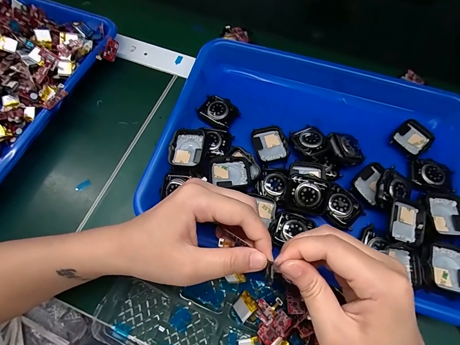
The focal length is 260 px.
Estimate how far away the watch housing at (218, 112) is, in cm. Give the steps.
Opposite edges: (206, 96), (235, 119)
True span ≈ 4.3 cm
Span in the image = √((235 − 206)² + (119 − 96)²) = 37 px
Distance = focal length × true span ÷ span in the image = 260 × 4.3 ÷ 37 = 30.2 cm
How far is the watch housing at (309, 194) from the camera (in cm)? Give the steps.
Opposite edges: (286, 188), (328, 197)
True span ≈ 4.2 cm
Span in the image = √((328 − 286)² + (197 − 188)²) = 43 px
Distance = focal length × true span ÷ span in the image = 260 × 4.2 ÷ 43 = 25.4 cm
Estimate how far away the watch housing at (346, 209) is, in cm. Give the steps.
Opposite edges: (331, 184), (363, 214)
True span ≈ 4.3 cm
Span in the image = √((363 − 331)² + (214 − 184)²) = 44 px
Distance = focal length × true span ÷ span in the image = 260 × 4.3 ÷ 44 = 25.4 cm
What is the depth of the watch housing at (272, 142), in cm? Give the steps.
Opposite edges: (266, 127), (273, 161)
True span ≈ 3.9 cm
Span in the image = √((273 − 266)² + (161 − 127)²) = 35 px
Distance = focal length × true span ÷ span in the image = 260 × 3.9 ÷ 35 = 29.0 cm
